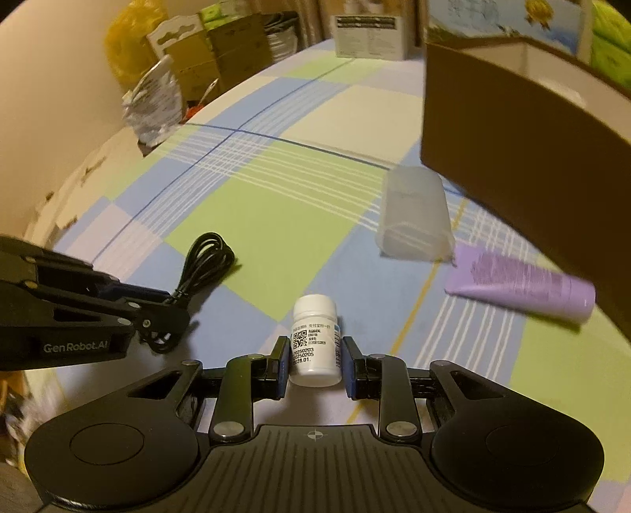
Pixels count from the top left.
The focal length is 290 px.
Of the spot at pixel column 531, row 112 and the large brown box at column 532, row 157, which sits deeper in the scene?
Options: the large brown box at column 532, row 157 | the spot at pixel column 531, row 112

the large brown box at column 532, row 157

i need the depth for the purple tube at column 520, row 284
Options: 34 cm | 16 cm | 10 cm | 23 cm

16 cm

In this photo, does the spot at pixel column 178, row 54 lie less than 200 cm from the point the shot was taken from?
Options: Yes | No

Yes

